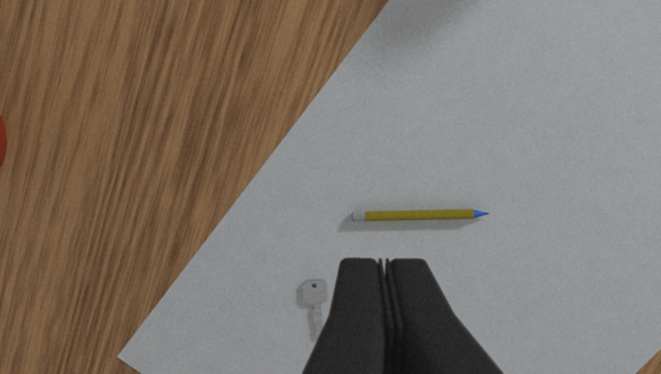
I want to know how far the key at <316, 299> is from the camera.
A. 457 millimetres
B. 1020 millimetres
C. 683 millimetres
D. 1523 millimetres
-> A
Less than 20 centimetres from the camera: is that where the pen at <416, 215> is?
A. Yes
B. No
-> B
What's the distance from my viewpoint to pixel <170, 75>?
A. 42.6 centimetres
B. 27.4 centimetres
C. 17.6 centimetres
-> A
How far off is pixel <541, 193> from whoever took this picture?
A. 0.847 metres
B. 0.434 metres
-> B
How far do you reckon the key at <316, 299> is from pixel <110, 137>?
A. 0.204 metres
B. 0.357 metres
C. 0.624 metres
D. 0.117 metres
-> A
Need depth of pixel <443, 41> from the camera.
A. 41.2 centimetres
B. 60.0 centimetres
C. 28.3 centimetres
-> A
